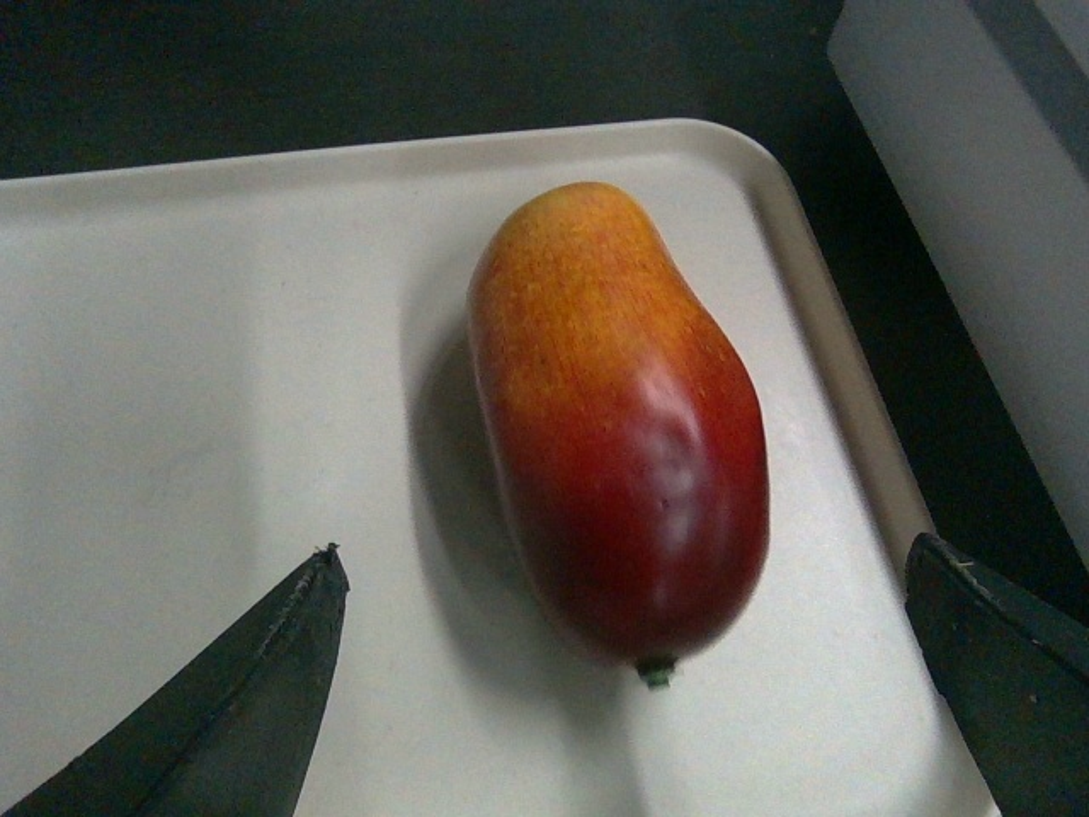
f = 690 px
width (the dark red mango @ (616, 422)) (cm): 5
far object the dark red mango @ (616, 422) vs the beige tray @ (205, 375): beige tray
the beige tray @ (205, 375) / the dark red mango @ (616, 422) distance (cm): 12
